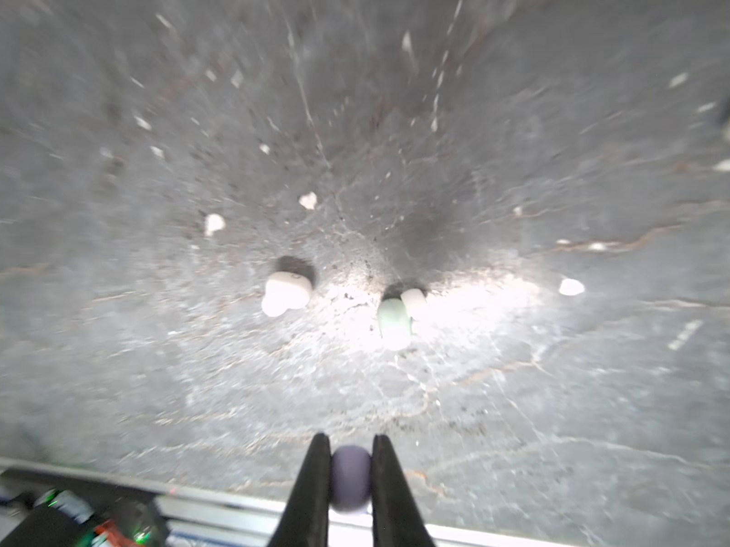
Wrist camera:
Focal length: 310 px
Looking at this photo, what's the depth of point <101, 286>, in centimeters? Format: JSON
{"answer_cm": 17.9}
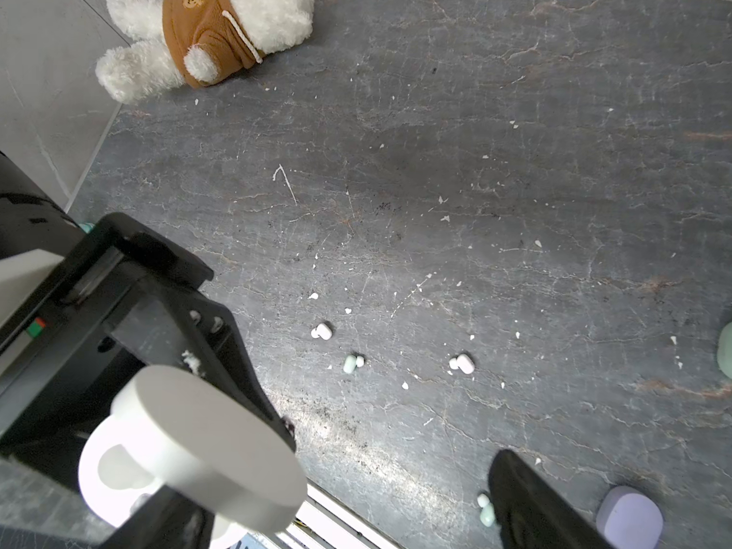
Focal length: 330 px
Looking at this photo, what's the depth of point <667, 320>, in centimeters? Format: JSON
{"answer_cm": 35.5}
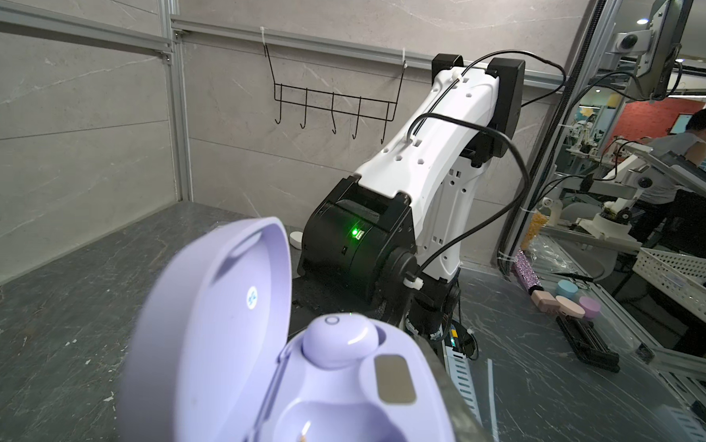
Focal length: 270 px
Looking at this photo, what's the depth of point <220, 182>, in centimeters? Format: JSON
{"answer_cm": 87.5}
